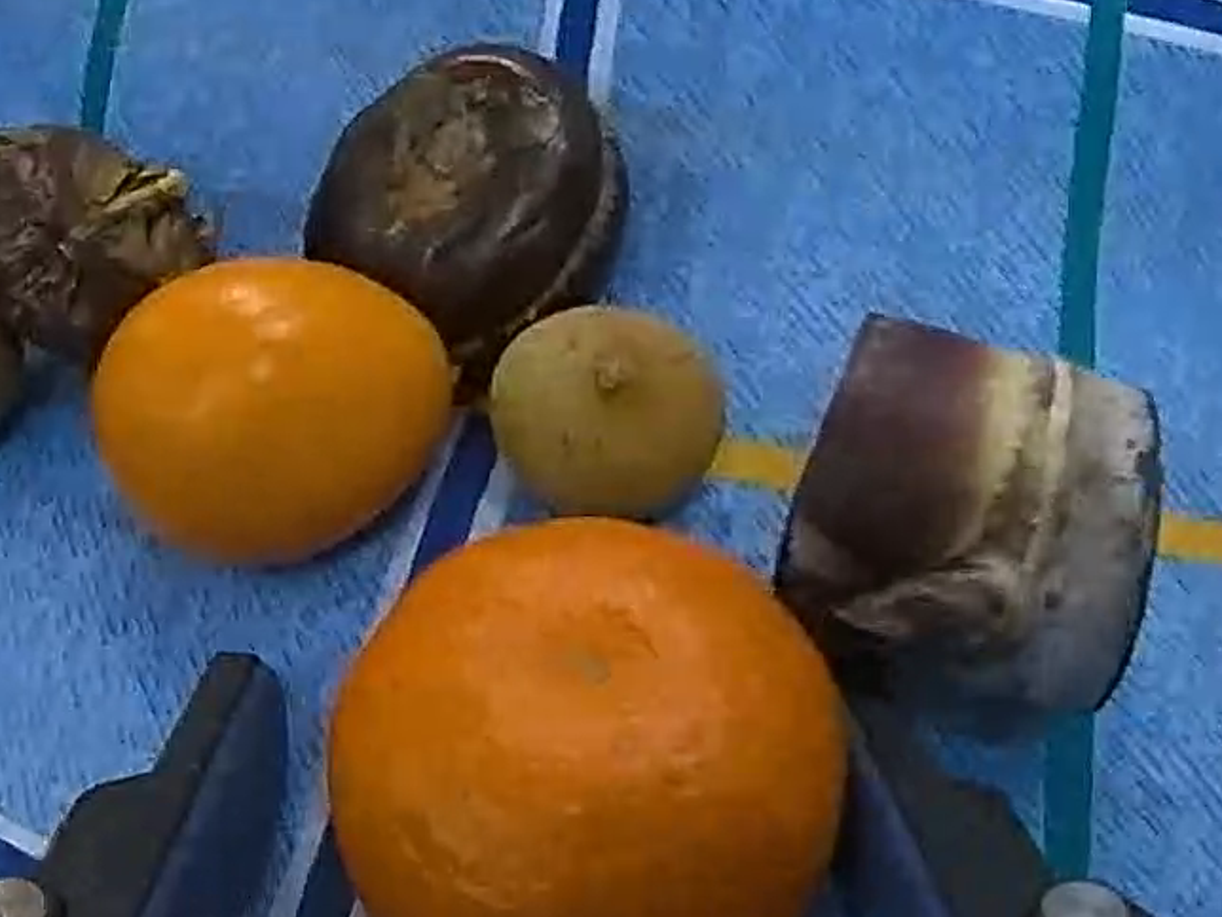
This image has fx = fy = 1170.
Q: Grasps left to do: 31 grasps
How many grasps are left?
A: 31 grasps
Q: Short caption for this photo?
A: Gripper reaching for assorted produce
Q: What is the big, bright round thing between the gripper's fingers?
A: It is a large orange citrus fruit.
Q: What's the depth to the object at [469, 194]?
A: 14.2cm
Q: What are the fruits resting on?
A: They are resting on a blue cloth with coloured stripes.
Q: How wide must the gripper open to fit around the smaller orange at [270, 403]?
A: 4.2cm
